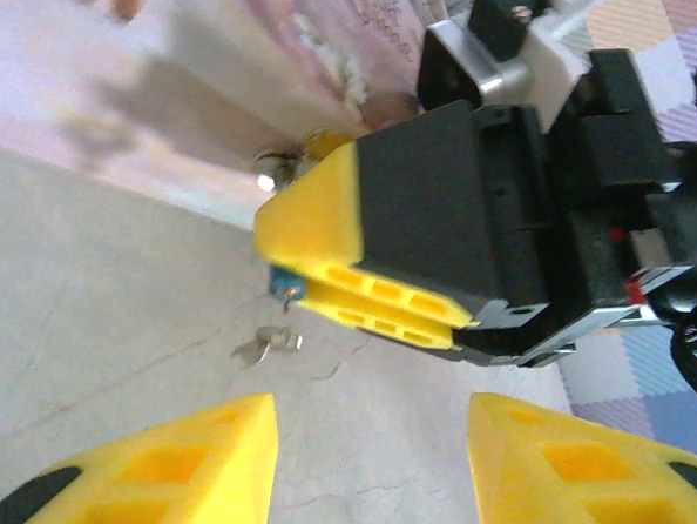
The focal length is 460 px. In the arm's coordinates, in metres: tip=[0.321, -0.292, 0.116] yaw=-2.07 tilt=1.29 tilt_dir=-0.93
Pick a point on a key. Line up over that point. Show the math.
Key: pixel (268, 342)
Where the gripper would land: (112, 465)
Offset right in the image ≈ 0.052 m
Offset up in the image ≈ 0.057 m
Image right, in the arm's axes = (cos(yaw), sin(yaw)) = (cos(-2.07), sin(-2.07)) = (-0.479, -0.878)
Image up, in the arm's axes = (-sin(yaw), cos(yaw)) = (0.878, -0.479)
Move = offset right × image right + offset up × image up = 0.052 × (-0.479, -0.878) + 0.057 × (0.878, -0.479) = (0.025, -0.073) m
Target = tip + move = (0.321, -0.292) + (0.025, -0.073) = (0.346, -0.365) m
Distance to move = √(0.025² + (-0.073)²) = 0.077 m
Lined up already (within 0.02 m)? 0.077 ≥ 0.02, so no
